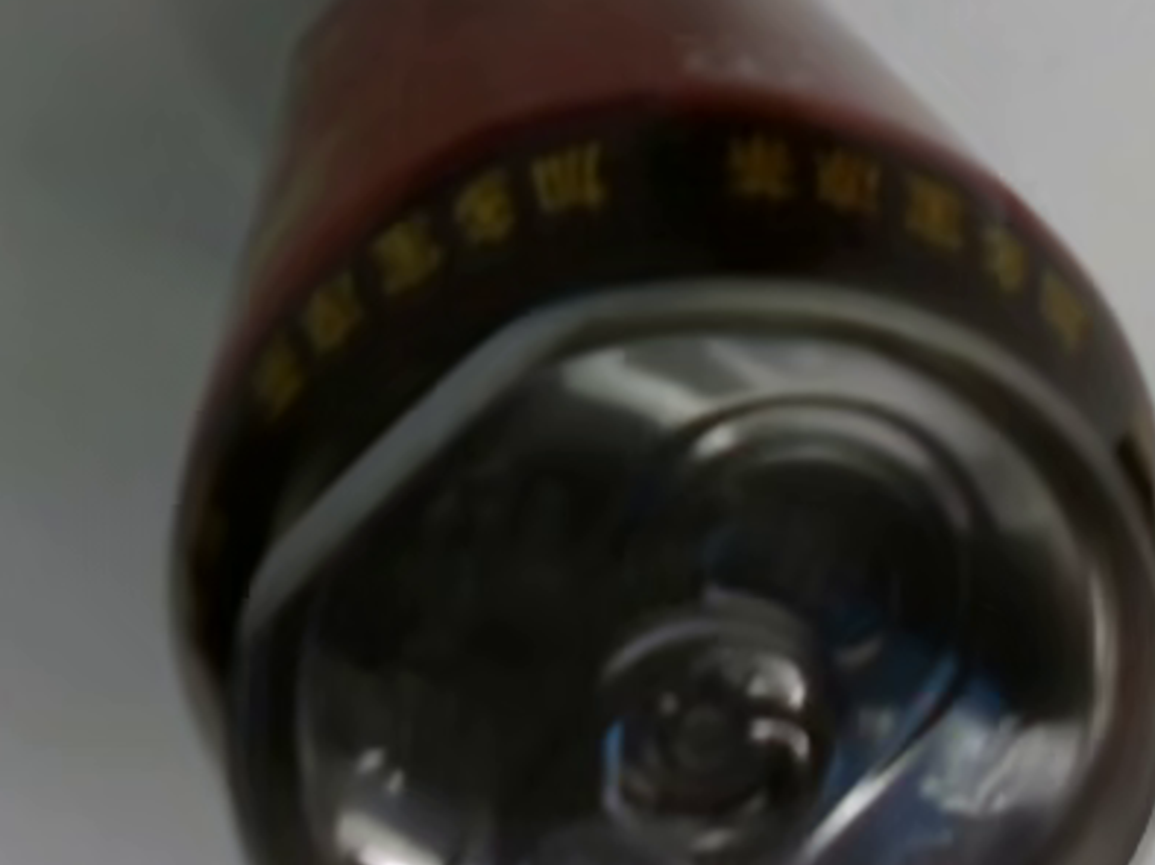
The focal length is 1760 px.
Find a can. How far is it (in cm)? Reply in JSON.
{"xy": [672, 444], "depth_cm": 9.5}
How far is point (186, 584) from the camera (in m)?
0.11
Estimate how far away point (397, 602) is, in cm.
9.8
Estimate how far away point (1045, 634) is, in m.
0.10
